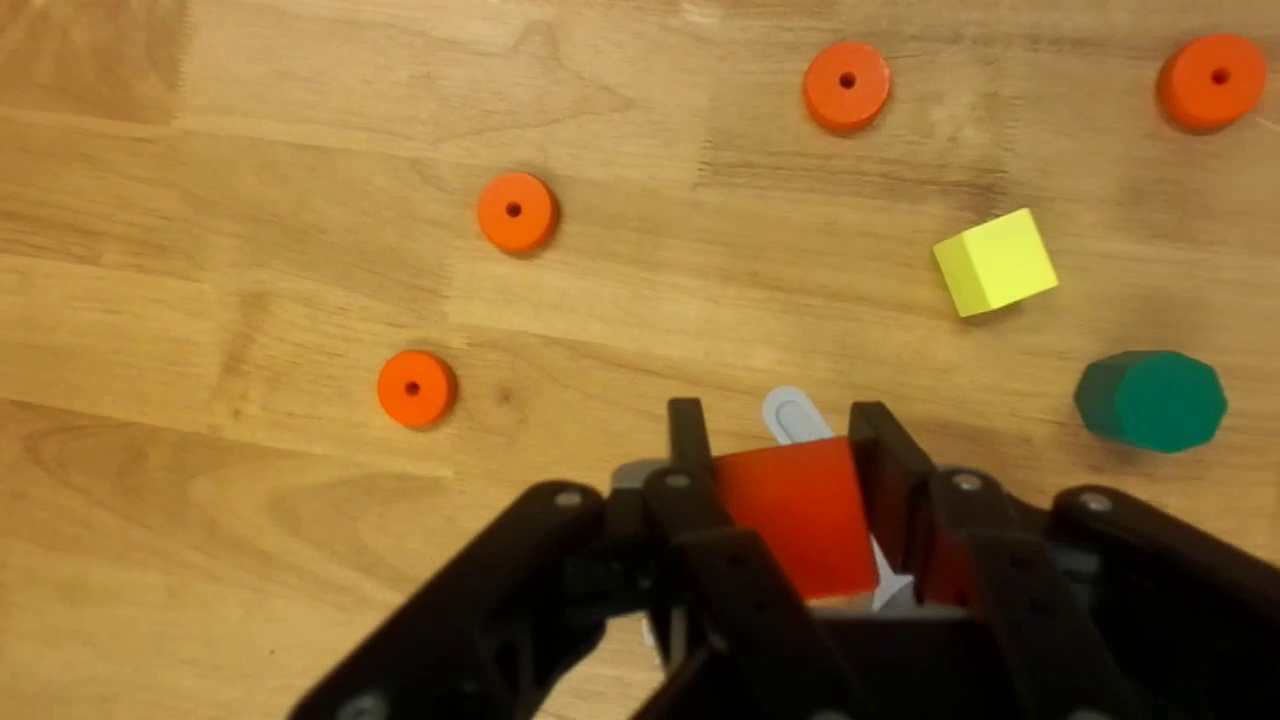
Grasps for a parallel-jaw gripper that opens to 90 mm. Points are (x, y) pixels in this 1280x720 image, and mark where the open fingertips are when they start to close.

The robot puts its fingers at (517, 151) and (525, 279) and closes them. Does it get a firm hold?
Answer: Yes

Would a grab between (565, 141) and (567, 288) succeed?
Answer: No

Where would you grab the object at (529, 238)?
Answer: [[492, 269], [552, 160]]

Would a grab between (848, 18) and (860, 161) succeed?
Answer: Yes

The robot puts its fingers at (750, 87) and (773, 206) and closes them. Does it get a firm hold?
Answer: No

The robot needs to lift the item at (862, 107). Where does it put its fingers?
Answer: [[780, 69], [907, 113]]

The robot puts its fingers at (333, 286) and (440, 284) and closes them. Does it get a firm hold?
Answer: No

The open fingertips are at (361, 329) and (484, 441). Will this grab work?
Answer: Yes

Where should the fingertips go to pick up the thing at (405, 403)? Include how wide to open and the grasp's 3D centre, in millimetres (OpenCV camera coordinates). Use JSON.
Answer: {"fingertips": [[412, 328], [428, 444]], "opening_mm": 57, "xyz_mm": [-108, 11, 356]}

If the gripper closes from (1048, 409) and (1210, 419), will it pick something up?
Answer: Yes

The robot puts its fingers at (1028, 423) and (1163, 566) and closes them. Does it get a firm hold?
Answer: No

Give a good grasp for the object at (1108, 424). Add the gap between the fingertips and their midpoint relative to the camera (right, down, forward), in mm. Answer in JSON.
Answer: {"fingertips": [[1117, 466], [1141, 326]], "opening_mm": 59, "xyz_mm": [203, 14, 307]}

